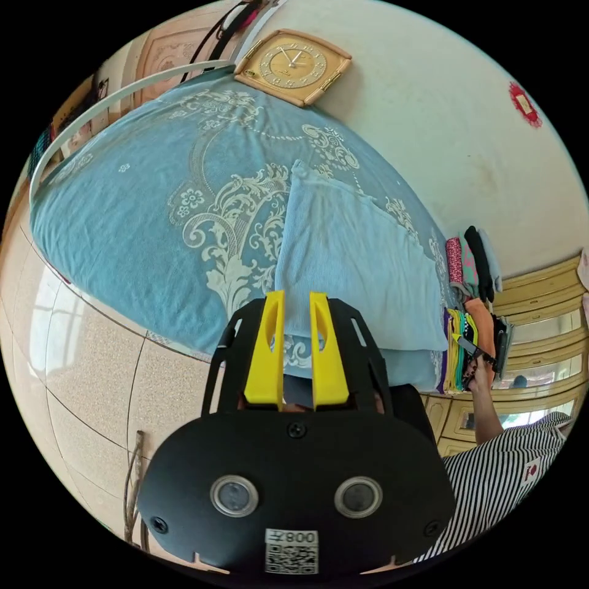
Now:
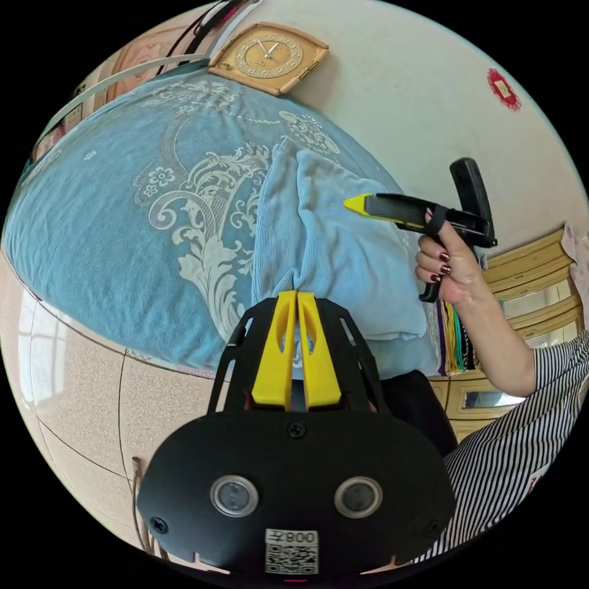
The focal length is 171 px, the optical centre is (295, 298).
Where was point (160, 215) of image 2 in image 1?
[192, 235]
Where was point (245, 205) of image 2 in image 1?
[262, 227]
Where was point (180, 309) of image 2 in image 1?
[206, 312]
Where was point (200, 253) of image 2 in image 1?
[224, 269]
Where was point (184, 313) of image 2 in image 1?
[209, 315]
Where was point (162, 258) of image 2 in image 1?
[193, 271]
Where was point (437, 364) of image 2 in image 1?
[435, 381]
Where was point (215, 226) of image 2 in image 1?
[236, 247]
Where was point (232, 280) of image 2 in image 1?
[247, 292]
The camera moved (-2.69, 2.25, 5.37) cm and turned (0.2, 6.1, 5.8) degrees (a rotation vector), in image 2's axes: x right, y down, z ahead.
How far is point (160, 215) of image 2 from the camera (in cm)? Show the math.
Same point in image 1: (192, 235)
Lens distortion: too large to triangulate
Depth ≈ 15.9 cm
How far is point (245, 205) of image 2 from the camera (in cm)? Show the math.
Same point in image 1: (262, 227)
Lens distortion: too large to triangulate
Depth ≈ 23.3 cm
